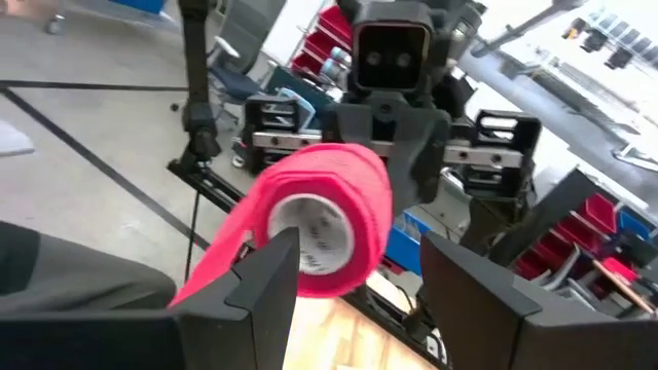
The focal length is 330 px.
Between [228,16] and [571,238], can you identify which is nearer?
[228,16]

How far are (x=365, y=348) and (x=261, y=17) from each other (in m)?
3.000

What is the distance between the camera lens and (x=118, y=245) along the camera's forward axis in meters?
1.542

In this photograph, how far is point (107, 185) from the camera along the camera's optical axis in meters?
1.783

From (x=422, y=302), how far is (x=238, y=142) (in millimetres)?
2318

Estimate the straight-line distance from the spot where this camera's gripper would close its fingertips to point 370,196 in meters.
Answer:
0.015

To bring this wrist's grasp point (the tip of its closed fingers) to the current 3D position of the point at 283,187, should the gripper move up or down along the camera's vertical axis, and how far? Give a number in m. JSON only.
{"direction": "up", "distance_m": 0.018}

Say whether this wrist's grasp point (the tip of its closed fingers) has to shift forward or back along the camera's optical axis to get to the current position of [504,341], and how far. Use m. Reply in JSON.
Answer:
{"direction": "back", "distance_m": 0.046}

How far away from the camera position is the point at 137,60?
3.266 meters

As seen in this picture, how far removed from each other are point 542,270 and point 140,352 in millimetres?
4804

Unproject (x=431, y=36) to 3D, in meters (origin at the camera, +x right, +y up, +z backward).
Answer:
(0.059, 0.088, -0.193)

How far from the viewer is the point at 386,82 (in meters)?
0.217

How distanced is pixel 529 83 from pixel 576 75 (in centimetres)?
52.1

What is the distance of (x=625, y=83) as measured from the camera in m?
3.611

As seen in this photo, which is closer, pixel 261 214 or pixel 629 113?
pixel 261 214

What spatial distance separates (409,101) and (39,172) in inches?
79.65

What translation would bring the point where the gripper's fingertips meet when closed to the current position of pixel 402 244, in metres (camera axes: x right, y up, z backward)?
(0.452, -0.352, -2.034)

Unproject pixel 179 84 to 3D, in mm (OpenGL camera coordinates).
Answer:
(-1559, 1050, -3405)

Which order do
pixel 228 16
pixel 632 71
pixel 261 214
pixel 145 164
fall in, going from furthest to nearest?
pixel 632 71 > pixel 228 16 > pixel 145 164 > pixel 261 214

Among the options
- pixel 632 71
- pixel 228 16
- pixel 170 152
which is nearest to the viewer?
pixel 170 152

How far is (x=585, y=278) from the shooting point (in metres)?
3.556

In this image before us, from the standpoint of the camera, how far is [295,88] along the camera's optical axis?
242.2 centimetres

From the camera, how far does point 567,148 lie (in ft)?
13.577

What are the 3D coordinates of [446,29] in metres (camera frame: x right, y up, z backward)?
(0.071, 0.097, -0.203)

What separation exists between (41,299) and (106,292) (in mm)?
90

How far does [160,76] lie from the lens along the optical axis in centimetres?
329.6

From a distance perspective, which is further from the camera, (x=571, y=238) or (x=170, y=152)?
(x=571, y=238)
